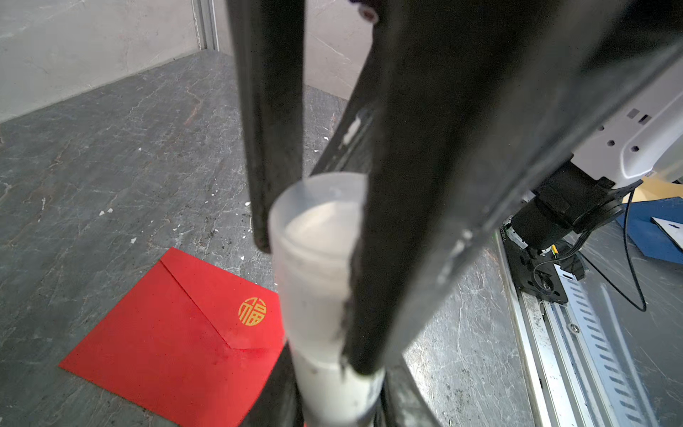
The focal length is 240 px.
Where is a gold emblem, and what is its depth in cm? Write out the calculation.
Pixel: (253, 312)
Edges: (240, 305), (264, 317)
Span in pixels = √((264 - 240)² + (317 - 305)²) = 27 px
Real span ≈ 2.6 cm
Distance = focal length × real span / span in pixels = 240 × 2.6 / 27 = 23.1 cm
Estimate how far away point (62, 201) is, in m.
0.264
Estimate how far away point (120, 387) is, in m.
0.182
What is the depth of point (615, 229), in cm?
47.7
